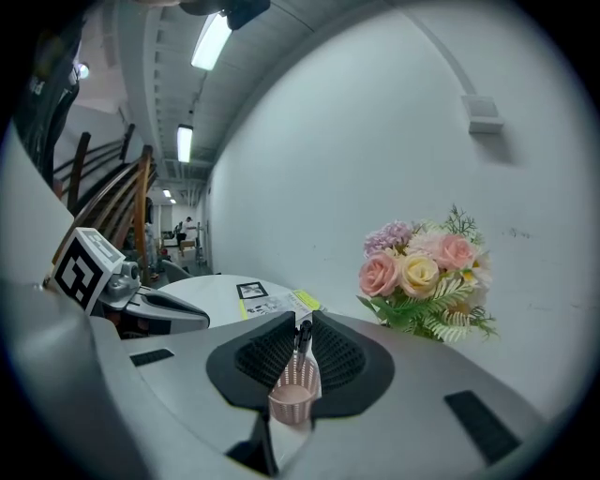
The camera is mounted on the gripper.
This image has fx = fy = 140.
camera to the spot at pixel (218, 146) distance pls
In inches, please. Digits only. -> 83.3
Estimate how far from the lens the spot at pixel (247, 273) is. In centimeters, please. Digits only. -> 105.7
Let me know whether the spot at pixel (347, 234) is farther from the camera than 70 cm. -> Nope.
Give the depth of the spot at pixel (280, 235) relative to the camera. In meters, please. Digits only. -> 0.709
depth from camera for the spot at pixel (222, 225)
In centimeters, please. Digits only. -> 160.3
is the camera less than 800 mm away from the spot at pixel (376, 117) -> Yep.
